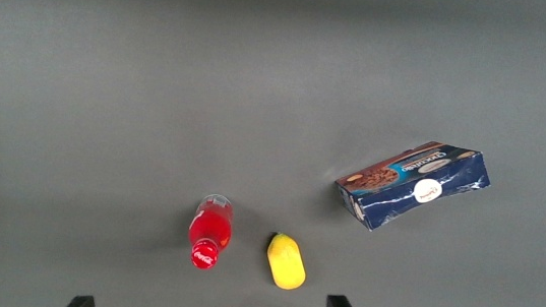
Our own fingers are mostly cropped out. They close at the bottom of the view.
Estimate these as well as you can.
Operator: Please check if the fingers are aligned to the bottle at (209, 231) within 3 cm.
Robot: no
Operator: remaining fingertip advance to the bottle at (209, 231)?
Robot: around 29 cm
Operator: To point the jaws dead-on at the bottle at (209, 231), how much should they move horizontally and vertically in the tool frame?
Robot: 2 cm left, 6 cm down
